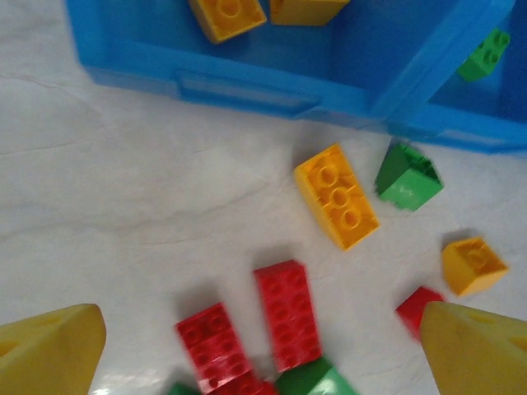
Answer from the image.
<question>In this gripper-camera view, which is farther from the fingertips: the small green brick seen at <407, 181> or the red sloped plastic brick seen at <282, 281>?</question>
<answer>The small green brick</answer>
<question>Right or left — which way should the gripper go to back away from the yellow brick seen at <330, 188>?</question>
<answer>Left</answer>
<question>Would 19 cm of travel straight ahead put the fingertips short of the yellow brick seen at <330, 188>?</question>
<answer>No</answer>
<question>Answer down or up: on screen, which way is the red sloped plastic brick seen at <282, 281> from the yellow brick seen at <330, 188>?</question>
<answer>Down</answer>
